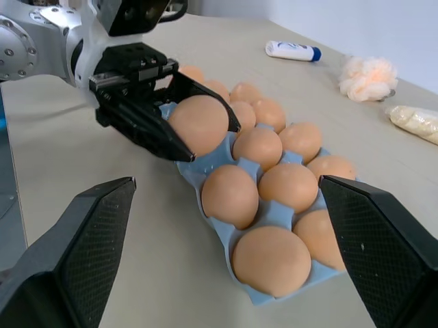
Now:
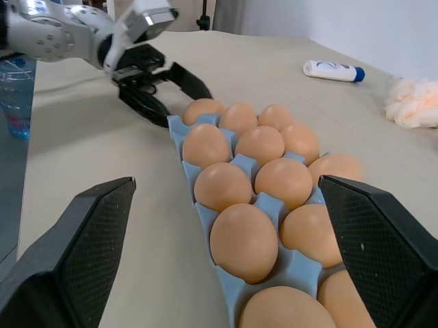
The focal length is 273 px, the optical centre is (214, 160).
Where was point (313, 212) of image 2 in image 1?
[285, 170]
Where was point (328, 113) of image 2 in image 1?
[290, 90]
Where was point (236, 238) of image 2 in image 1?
[224, 193]
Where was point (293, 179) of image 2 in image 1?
[266, 145]
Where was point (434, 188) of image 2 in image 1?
[379, 150]
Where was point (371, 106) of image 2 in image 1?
[328, 83]
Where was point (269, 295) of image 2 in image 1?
[255, 233]
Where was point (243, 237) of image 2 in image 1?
[230, 192]
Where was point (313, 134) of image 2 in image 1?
[280, 107]
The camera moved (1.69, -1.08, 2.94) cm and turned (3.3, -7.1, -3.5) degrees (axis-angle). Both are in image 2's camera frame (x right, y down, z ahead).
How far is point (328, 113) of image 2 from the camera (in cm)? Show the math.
Same point in image 1: (290, 90)
Lens distortion: small
Without the rotation = (290, 90) rotated by (-3.3, 7.1, 3.5) degrees = (331, 110)
Parallax in x = 331 - 328 = 3 px, too small to triangulate
Estimated depth ≈ 43.8 cm
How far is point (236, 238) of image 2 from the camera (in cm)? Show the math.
Same point in image 1: (224, 193)
Lens distortion: small
Without the rotation = (224, 193) rotated by (-3.3, 7.1, 3.5) degrees = (256, 211)
Parallax in y = 211 - 238 = -27 px
Pixels from centre = 211 - 160 = 51 px
Depth = (focal length * move down - pixels from centre * move ahead) / parallax = (273 * (-1.08) - 51 * 2.94) / (-27) = (-294.84 - 149.94) / (-27) = -444.78 / (-27) = 16.5 cm
